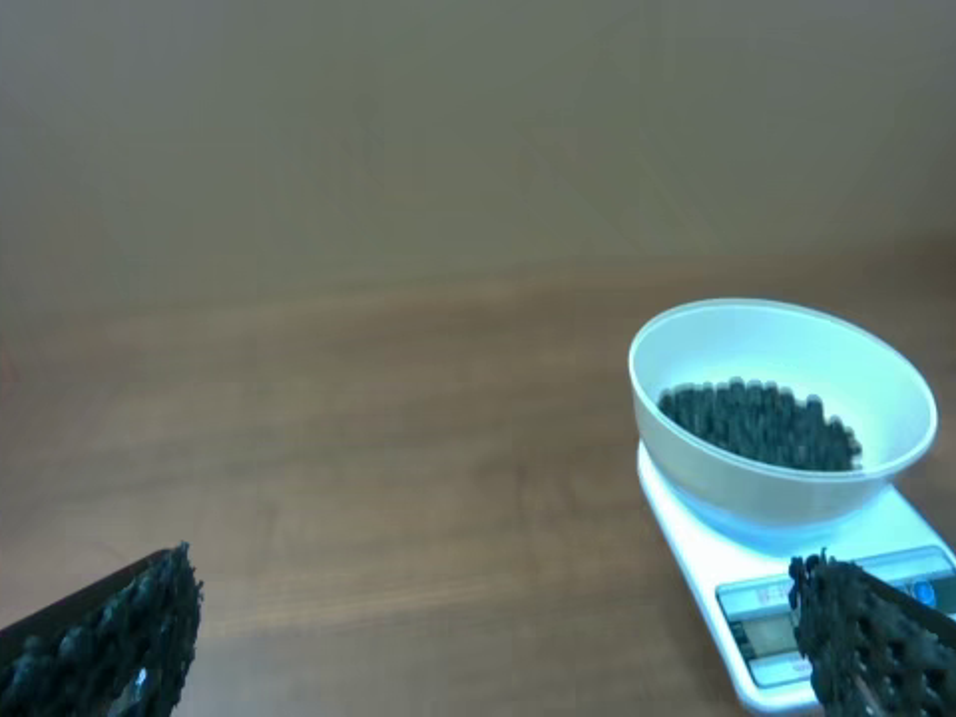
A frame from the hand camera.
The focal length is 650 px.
Work out the camera-relative left/right, up/down and forward/back move that takes the bowl at (781, 407) to the spot where the scale at (759, 606) is. Answer in centimetres. left: 4.6 / down: 10.0 / back: 8.4
is the bowl at (781, 407) too wide for a gripper opening of 30 centimetres? Answer yes or no. No.
